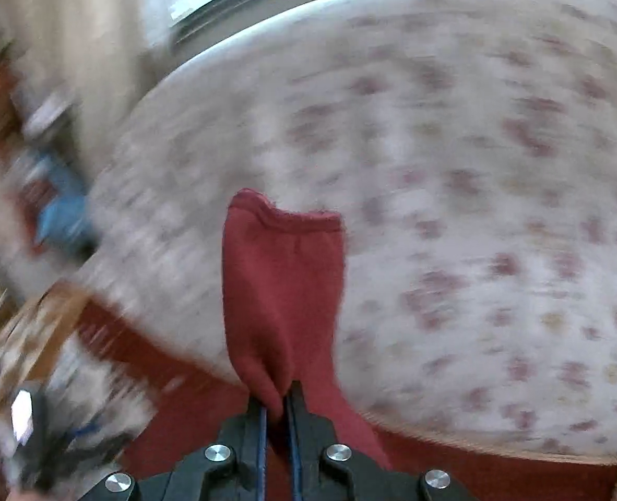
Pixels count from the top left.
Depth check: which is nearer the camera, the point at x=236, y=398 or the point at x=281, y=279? The point at x=281, y=279
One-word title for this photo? Grasp
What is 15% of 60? It's 9
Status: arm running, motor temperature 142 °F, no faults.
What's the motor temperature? The motor temperature is 142 °F.
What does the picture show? A black gripper pinches and lifts a piece of red fabric in front of a large pale surface with a blotchy floral-looking pattern.
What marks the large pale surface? Blurry reddish, flower-like blotches
